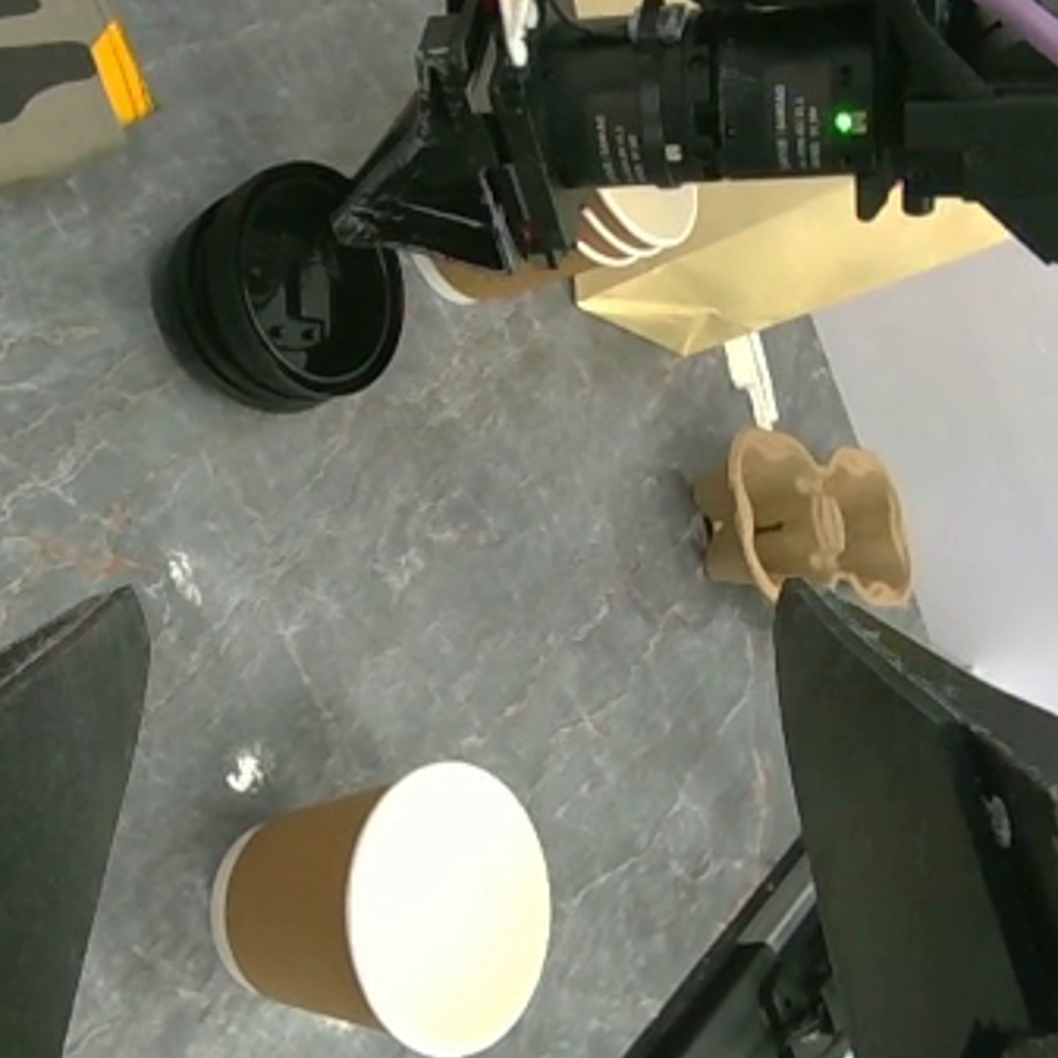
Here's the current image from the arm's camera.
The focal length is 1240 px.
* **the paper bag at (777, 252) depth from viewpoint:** 63.3 centimetres
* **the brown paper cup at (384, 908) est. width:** 11.0 centimetres
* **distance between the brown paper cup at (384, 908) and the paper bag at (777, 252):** 40.3 centimetres
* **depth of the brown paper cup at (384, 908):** 36.7 centimetres
